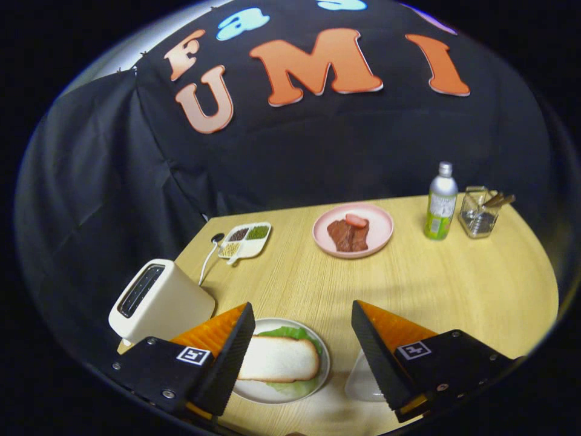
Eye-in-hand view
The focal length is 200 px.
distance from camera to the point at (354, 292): 340 mm.
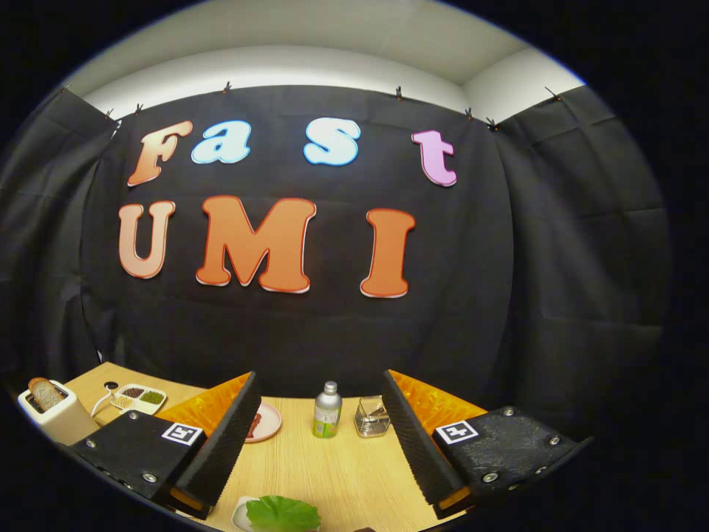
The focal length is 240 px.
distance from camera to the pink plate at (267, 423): 448 mm.
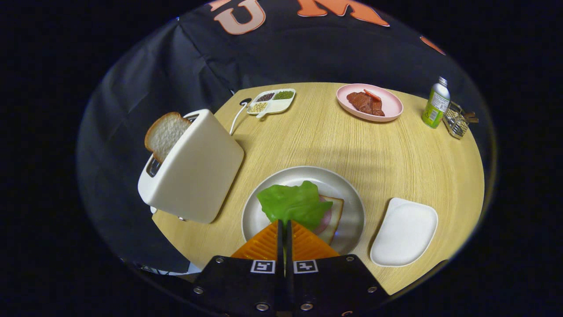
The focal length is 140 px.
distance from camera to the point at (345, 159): 275 mm.
